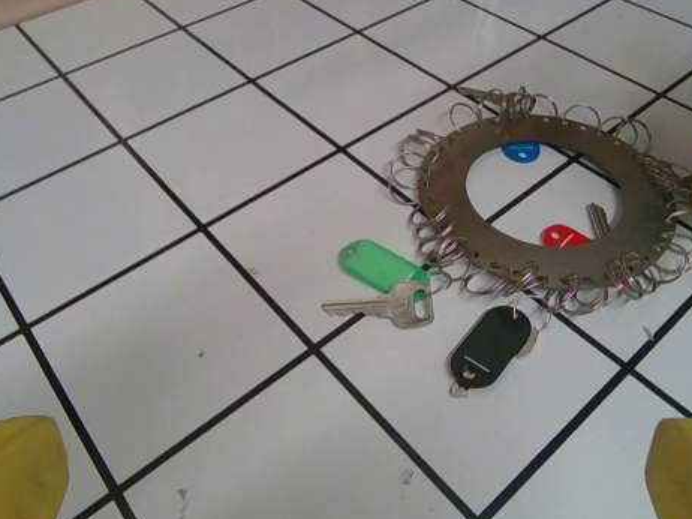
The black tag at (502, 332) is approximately 22 mm in width.
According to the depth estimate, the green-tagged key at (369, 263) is 301 mm from the camera.
